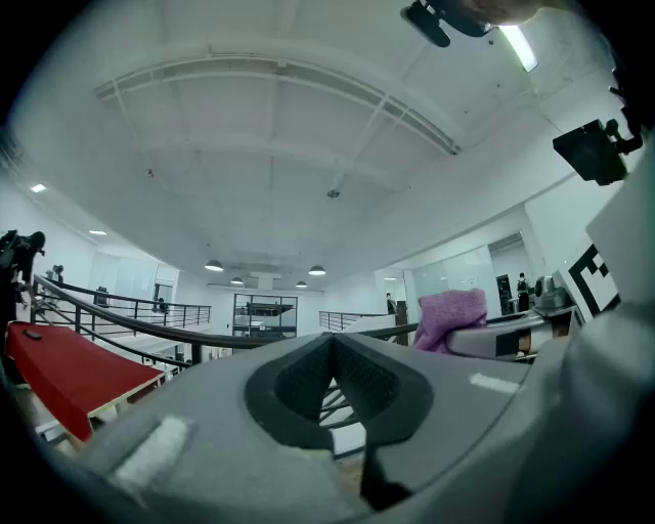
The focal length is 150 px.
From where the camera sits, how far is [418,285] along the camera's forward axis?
4.605m

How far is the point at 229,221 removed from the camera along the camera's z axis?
13.394 feet

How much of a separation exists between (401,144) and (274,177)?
246.3 centimetres

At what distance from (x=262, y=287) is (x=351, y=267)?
3960mm

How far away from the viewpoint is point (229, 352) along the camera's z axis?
6192 millimetres

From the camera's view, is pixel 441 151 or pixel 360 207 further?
pixel 360 207

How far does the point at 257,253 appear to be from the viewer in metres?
6.030

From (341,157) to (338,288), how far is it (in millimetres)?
5489

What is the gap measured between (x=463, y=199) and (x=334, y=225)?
3291 mm

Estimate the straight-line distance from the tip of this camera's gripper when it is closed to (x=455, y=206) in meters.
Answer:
2.789

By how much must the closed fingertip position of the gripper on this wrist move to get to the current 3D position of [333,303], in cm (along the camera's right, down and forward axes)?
(12.5, 218.0, 720.0)

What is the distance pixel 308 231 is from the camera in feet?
15.585

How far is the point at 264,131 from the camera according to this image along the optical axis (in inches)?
71.98

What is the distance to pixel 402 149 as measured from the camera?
216.1 cm

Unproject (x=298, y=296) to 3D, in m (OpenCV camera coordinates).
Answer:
(-1.812, 2.200, 8.493)

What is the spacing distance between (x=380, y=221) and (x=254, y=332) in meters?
8.035

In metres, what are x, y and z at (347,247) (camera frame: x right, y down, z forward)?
(0.601, -0.365, 5.402)

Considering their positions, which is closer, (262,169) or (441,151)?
(441,151)

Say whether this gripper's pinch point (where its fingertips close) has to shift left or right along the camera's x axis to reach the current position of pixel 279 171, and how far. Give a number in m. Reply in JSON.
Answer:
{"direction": "left", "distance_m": 1.009}

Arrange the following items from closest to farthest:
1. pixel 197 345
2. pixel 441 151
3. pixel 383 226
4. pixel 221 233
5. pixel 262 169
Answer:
pixel 197 345 < pixel 441 151 < pixel 262 169 < pixel 383 226 < pixel 221 233

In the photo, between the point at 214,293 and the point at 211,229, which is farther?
the point at 214,293

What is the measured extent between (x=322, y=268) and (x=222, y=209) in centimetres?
330.7

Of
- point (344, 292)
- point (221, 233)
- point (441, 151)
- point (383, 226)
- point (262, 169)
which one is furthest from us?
point (344, 292)

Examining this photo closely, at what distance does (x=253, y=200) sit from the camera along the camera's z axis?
11.262ft

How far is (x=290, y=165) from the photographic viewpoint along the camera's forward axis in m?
2.642

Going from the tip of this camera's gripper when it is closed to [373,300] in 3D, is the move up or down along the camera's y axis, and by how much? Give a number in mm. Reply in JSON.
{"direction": "down", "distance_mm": 1227}

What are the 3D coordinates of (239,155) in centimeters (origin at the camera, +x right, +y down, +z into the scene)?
(-165.1, -187.6, 228.5)
